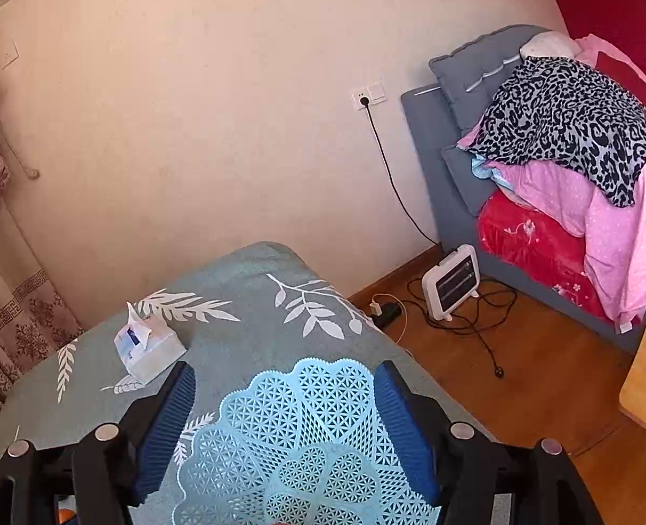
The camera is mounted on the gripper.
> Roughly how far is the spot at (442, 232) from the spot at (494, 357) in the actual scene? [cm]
~74 centimetres
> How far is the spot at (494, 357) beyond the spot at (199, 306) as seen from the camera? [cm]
~54 centimetres
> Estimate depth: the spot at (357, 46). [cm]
~123 centimetres
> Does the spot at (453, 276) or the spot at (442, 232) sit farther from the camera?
the spot at (442, 232)
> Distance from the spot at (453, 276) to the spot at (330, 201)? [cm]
~61 centimetres
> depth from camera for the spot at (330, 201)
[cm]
~140 centimetres
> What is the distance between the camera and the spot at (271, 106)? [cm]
~118 centimetres
